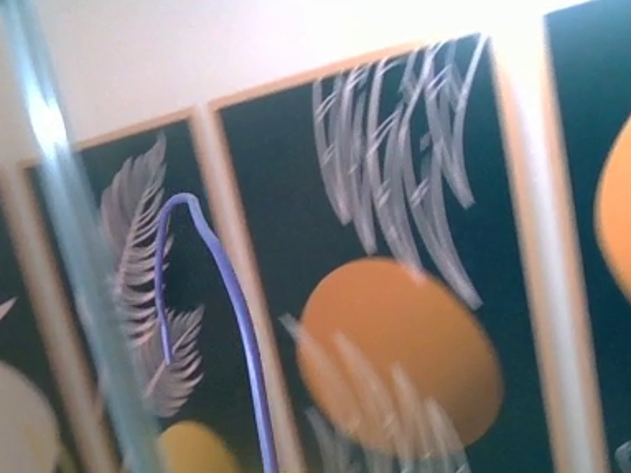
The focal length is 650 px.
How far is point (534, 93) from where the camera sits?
554mm

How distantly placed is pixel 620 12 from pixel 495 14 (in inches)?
3.65

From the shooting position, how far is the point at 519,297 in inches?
23.75

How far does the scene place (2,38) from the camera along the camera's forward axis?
83.6cm

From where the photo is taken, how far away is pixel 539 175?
569 mm

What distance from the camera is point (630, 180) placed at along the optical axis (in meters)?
0.533

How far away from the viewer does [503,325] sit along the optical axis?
2.029 ft

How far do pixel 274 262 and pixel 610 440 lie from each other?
37.7 centimetres

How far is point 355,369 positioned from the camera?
0.722 meters

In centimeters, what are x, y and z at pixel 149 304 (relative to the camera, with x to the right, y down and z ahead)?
(-22.9, 9.3, 87.7)

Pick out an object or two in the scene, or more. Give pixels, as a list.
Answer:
- blue strand (243, 307)

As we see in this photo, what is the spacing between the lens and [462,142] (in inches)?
23.47

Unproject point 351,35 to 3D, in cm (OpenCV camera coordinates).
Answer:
(3.3, -18.8, 62.6)

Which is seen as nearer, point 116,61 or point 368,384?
point 368,384

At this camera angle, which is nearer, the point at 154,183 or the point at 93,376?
the point at 154,183

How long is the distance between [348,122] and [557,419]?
342 millimetres

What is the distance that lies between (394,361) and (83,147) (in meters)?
0.502

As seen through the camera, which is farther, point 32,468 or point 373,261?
point 32,468
